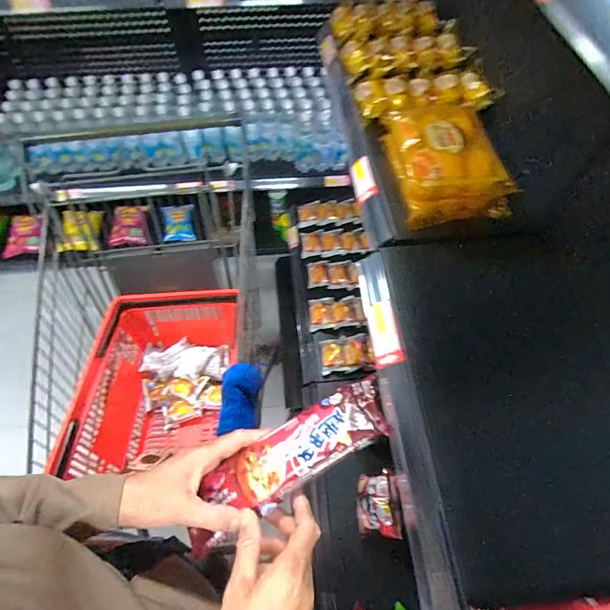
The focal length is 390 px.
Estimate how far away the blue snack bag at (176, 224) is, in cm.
170.3
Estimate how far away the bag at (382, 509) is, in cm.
85.9
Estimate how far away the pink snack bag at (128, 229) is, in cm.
165.7
